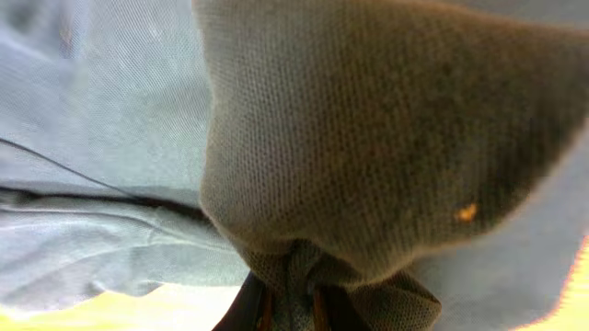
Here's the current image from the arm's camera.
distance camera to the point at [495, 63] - 3.0 inches.
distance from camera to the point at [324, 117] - 3.1 inches.
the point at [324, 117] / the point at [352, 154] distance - 0.5 inches.
